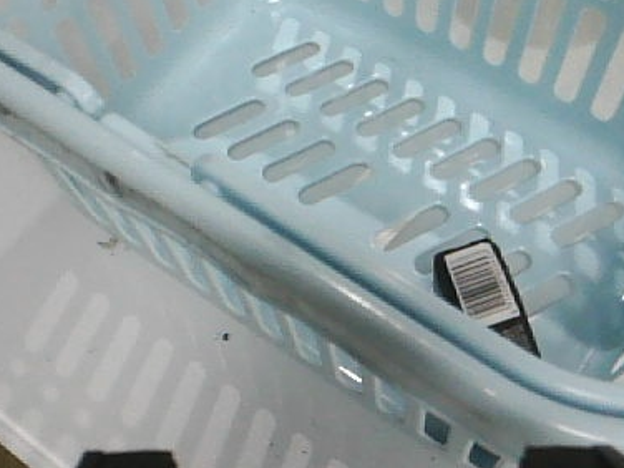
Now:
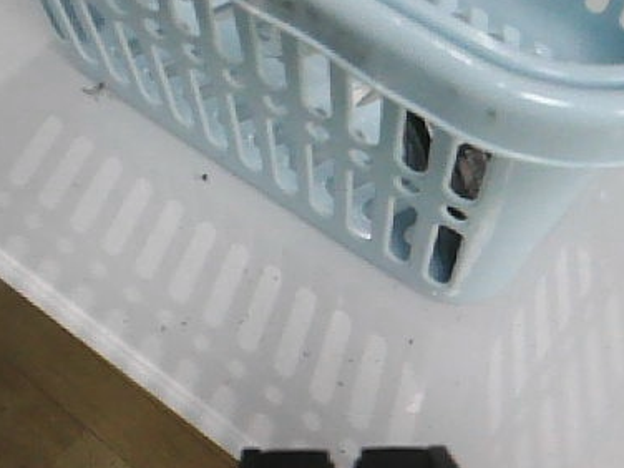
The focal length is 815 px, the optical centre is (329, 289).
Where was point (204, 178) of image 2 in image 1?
[226, 338]
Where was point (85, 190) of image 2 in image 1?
[102, 354]
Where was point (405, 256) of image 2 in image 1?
[442, 442]
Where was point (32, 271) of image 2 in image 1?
[48, 450]
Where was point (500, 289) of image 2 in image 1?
hidden
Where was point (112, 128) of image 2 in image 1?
[129, 283]
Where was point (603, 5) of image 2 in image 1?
out of view
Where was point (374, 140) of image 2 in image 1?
hidden
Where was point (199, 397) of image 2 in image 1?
out of view
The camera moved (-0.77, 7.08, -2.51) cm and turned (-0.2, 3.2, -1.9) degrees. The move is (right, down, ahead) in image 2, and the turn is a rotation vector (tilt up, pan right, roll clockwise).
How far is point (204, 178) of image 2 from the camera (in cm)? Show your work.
Match in image 1: (226, 338)
Lens distortion: small
With the camera's turn undone = (226, 338) rotated by (0.2, -3.2, 1.9) degrees = (178, 331)
Shift in y = 331 - 178 = 153 px
Pixels from centre = 331 - 289 = 42 px
Depth = (focal length · move down - pixels from centre · move ahead) / shift = (815 · 7.08 - 42 · (-2.51)) / 153 = (5770.2 - (-105.42)) / 153 = 5875.62 / 153 = 38.4 cm
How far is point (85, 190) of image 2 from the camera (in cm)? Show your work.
Match in image 1: (102, 354)
Lens distortion: small
With the camera's turn undone = (102, 354) rotated by (0.2, -3.2, 1.9) degrees = (50, 344)
Shift in y = 344 - 190 = 154 px
Pixels from centre = 344 - 289 = 55 px
Depth = (focal length · move down - pixels from centre · move ahead) / shift = (815 · 7.08 - 55 · (-2.51)) / 154 = (5770.2 - (-138.05)) / 154 = 5908.25 / 154 = 38.4 cm
